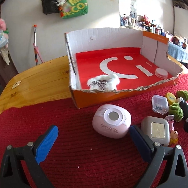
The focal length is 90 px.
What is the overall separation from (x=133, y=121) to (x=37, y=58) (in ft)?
4.203

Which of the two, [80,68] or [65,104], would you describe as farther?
[80,68]

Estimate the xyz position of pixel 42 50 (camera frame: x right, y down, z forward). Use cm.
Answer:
(-67.3, -58.9, 94.7)

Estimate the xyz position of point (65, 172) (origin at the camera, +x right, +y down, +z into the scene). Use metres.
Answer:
(-0.039, 0.103, 0.079)

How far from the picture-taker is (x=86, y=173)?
3.09 inches

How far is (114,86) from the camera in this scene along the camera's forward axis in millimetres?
153

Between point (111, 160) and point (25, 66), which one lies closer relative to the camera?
point (111, 160)

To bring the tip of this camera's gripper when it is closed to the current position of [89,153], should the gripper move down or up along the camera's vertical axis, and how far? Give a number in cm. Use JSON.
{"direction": "down", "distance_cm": 3.5}

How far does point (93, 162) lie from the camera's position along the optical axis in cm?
8.9

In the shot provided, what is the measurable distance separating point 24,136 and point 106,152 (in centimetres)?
15.1

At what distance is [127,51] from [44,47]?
1096 mm

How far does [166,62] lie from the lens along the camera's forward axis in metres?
0.194

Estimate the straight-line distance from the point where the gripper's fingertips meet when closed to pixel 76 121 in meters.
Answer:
0.028

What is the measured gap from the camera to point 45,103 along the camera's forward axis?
169mm

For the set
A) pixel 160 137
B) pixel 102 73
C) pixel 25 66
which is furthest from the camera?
pixel 25 66

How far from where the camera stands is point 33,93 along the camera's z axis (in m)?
0.201

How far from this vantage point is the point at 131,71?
21.9 centimetres

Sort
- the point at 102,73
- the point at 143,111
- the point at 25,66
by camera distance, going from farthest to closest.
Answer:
the point at 25,66
the point at 102,73
the point at 143,111

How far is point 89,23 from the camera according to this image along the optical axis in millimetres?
943

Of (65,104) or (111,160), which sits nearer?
(111,160)

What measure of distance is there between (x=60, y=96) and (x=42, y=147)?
0.422 feet

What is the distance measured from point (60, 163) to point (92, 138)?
6.0cm

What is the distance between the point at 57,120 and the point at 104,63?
201mm

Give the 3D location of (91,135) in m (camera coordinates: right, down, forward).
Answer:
(-0.004, 0.058, 0.117)

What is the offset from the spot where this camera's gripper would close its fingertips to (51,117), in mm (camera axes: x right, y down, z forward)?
(-76, -2, 15)

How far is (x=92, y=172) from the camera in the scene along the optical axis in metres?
0.080

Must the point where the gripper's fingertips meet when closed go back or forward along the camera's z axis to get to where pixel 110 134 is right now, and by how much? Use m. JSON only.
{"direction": "back", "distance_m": 0.028}
